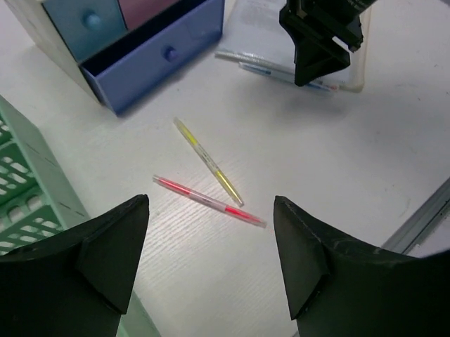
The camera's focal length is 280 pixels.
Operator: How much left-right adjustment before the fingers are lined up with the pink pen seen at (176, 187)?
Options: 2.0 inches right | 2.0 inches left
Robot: 2.0 inches left
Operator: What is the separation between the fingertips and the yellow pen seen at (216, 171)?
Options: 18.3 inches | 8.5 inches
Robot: 8.5 inches
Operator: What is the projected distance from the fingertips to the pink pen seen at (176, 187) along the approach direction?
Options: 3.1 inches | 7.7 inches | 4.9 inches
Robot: 4.9 inches
